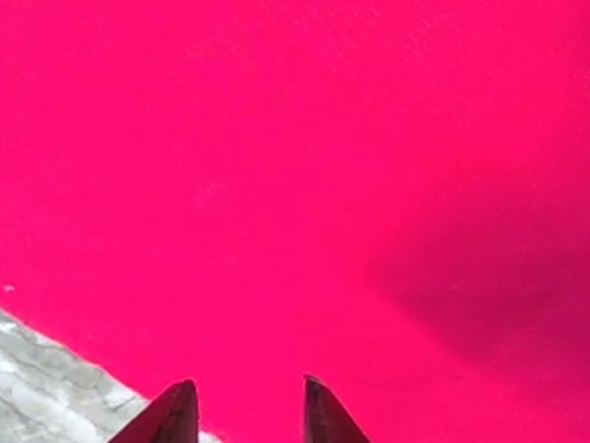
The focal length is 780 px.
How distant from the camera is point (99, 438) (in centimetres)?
23.5

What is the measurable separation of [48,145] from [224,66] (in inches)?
1.91

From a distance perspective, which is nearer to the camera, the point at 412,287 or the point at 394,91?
the point at 394,91

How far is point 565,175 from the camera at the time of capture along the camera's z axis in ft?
0.539

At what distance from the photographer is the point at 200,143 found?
176 millimetres

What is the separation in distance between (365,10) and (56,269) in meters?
0.104

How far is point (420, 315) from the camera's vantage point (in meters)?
0.189

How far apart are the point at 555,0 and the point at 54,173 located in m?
0.116

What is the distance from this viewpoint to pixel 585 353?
0.185 m

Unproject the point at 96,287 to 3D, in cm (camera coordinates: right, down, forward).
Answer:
(-5.2, 1.8, 20.3)

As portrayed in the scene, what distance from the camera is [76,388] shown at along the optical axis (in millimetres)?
226

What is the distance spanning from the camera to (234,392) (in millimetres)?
213

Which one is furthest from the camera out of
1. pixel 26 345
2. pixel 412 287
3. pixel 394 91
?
pixel 26 345

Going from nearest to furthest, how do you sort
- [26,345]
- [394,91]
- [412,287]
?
[394,91] < [412,287] < [26,345]

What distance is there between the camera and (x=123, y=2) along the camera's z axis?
0.535 ft

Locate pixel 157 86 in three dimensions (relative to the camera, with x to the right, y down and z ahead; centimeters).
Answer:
(-3.0, -2.9, 17.1)

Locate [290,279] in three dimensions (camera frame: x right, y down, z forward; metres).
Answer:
(-0.001, 0.014, 0.190)

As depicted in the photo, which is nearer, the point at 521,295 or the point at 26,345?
the point at 521,295

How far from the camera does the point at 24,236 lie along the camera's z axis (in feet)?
0.651

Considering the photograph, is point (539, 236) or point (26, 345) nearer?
point (539, 236)

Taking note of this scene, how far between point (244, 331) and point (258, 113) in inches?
2.38

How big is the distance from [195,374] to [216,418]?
1.7cm

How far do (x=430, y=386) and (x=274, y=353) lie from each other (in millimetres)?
41
